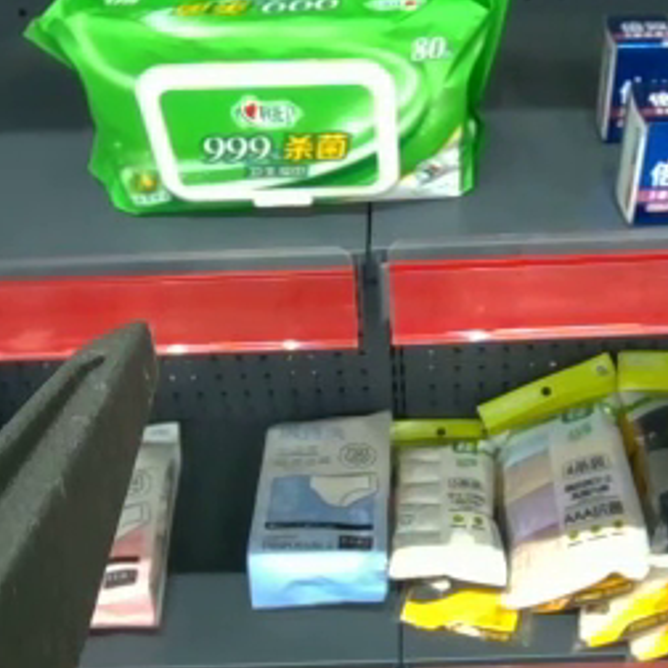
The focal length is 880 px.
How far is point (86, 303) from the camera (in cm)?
42.7
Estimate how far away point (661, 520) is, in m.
0.708
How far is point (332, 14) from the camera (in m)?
0.383
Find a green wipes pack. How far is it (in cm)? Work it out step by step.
Location: (269, 91)
Edge pixels: (88, 98), (487, 72)
Apparent span = √((487 − 88)² + (98 − 72)²) = 400 px
Physical span ≈ 18.4 cm
Distance = focal length × physical span ÷ apparent span = 880 × 18.4 ÷ 400 = 40.5 cm
